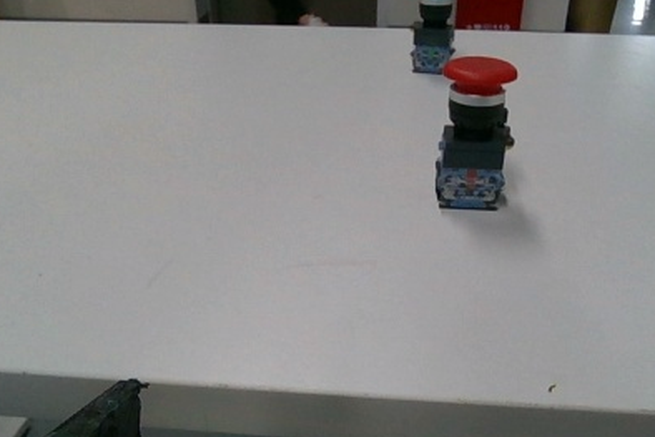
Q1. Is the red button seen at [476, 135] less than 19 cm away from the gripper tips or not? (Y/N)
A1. N.

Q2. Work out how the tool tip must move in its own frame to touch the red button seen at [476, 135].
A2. Right: 5.4 cm; down: 4.5 cm; forward: 24.4 cm.

